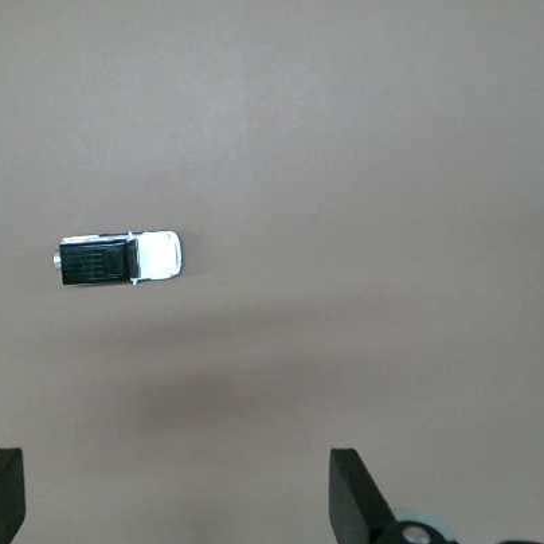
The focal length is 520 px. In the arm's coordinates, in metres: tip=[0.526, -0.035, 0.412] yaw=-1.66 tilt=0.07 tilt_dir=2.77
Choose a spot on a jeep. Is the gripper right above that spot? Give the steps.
Jeep: at (120, 258)
Going straight down, the gripper lands at: (209, 259)
Error right in the picture ≈ -0.091 m
Error up in the picture ≈ 0.009 m
Picture right, in the arm's axes = (cos(yaw), sin(yaw)) = (cos(-1.66), sin(-1.66)) = (-0.089, -0.996)
Picture up, in the arm's axes = (-sin(yaw), cos(yaw)) = (0.996, -0.089)
Move = error right × picture right + error up × picture up = -0.091 × (-0.089, -0.996) + 0.009 × (0.996, -0.089) = (0.017, 0.090) m
Target = tip + move = (0.526, -0.035) + (0.017, 0.090) = (0.543, 0.055) m
Distance to move = √(0.017² + 0.090²) = 0.092 m
Lined up (within 0.02 m)? 0.092 ≥ 0.02, so no
